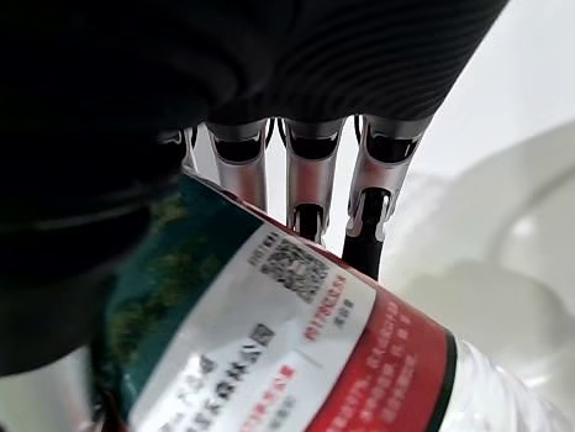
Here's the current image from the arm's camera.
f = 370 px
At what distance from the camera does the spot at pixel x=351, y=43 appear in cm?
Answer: 6.0 centimeters.
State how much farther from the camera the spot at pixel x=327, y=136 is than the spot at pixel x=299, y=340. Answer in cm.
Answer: 4.8 centimeters.
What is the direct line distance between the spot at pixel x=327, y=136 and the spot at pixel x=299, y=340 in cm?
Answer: 6.8 centimeters.
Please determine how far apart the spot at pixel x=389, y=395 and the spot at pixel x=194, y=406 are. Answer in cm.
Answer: 3.5 centimeters.
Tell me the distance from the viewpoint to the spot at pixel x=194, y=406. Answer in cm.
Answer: 6.5 centimeters.
